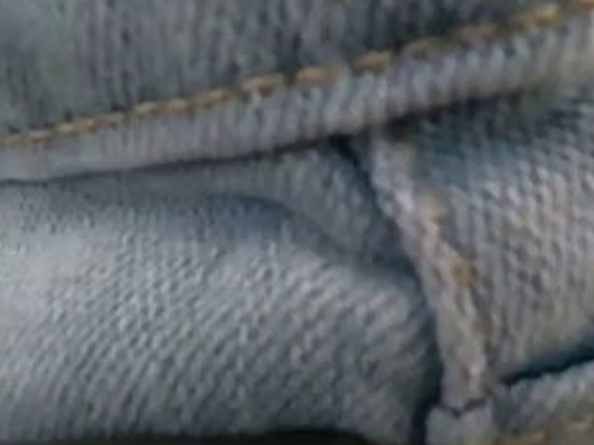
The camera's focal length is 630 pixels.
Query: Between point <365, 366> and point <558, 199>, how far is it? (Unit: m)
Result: 0.023 meters
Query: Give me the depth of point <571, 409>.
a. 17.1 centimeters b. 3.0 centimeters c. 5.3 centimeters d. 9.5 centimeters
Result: c. 5.3 centimeters
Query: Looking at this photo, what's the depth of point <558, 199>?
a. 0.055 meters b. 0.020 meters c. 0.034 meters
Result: a. 0.055 meters
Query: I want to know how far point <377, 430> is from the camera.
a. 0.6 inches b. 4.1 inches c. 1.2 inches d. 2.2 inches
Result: d. 2.2 inches
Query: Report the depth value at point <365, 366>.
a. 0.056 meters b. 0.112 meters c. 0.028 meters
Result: a. 0.056 meters
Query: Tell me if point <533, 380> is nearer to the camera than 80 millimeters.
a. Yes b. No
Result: a. Yes
